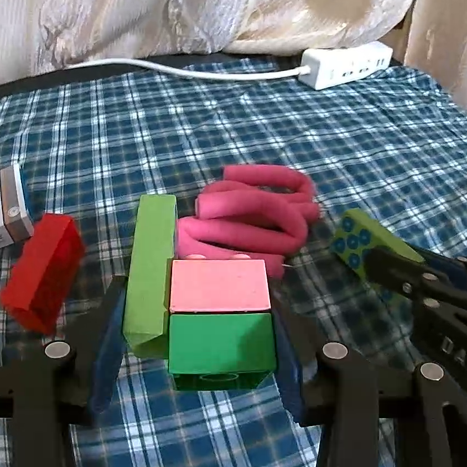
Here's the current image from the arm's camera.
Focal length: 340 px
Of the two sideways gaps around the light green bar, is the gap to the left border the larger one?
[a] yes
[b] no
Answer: b
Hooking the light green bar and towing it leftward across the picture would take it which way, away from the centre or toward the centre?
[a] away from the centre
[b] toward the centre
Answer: a
